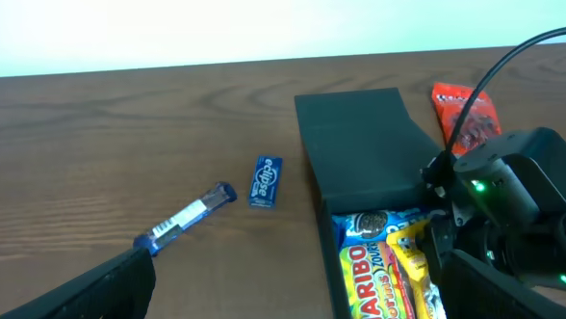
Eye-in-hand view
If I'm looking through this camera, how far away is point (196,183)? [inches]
approx. 19 in
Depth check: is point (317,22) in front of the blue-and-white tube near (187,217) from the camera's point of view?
no
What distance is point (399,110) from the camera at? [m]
approx. 0.56 m
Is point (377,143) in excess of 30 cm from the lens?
yes
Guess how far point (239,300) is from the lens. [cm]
approx. 40 cm
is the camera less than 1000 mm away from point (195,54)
yes
